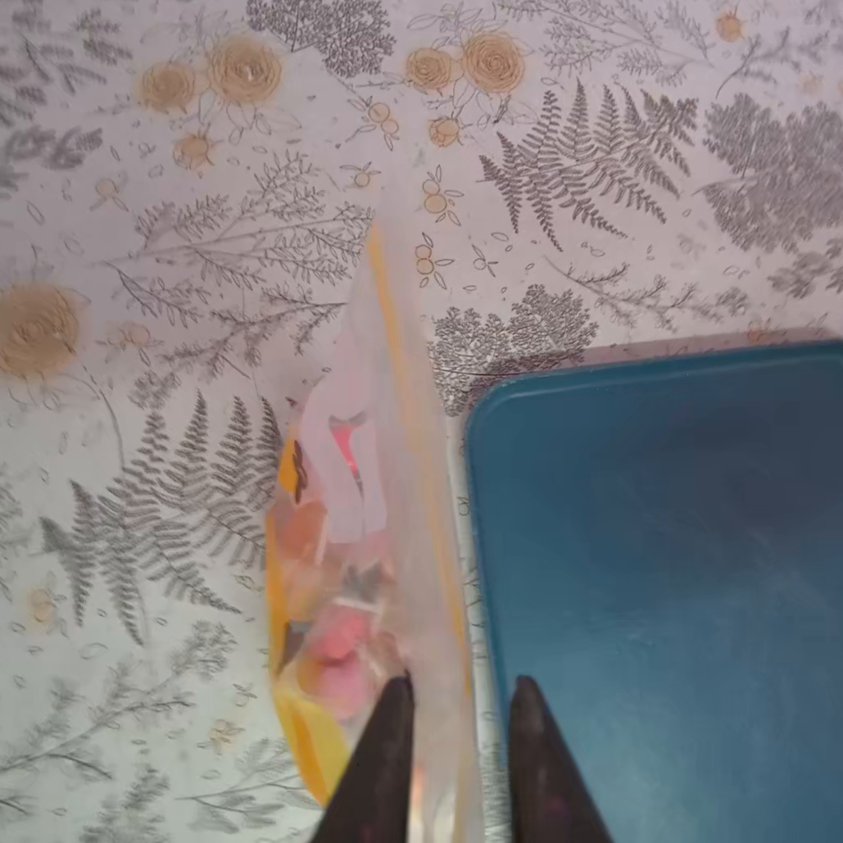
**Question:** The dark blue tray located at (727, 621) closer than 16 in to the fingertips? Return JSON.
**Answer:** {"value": true}

